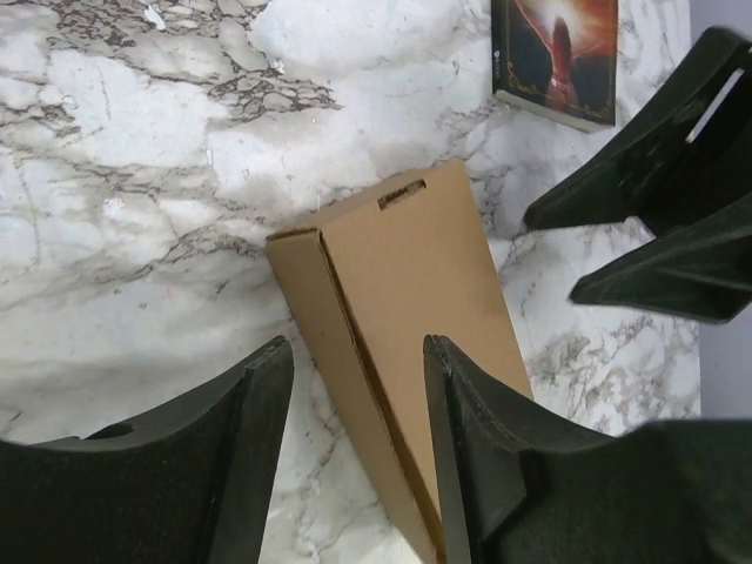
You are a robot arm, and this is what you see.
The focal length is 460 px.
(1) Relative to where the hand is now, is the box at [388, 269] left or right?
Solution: right
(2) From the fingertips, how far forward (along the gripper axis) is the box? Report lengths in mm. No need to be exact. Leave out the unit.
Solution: 50
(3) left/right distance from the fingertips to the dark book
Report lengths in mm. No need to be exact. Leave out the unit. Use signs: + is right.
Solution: 145
